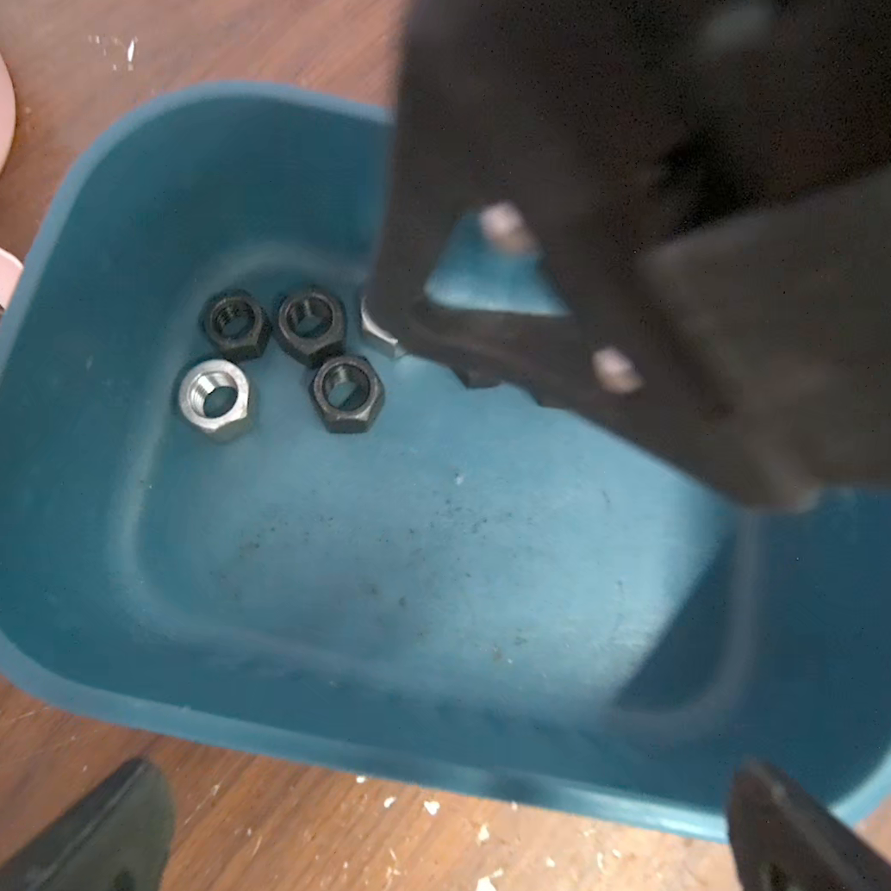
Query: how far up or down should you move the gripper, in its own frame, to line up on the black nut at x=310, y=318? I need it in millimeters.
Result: 29 mm up.
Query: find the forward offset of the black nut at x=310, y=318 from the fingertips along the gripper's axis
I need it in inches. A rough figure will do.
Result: ~6 in.
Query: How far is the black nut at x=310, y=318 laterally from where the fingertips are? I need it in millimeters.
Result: 49 mm left.
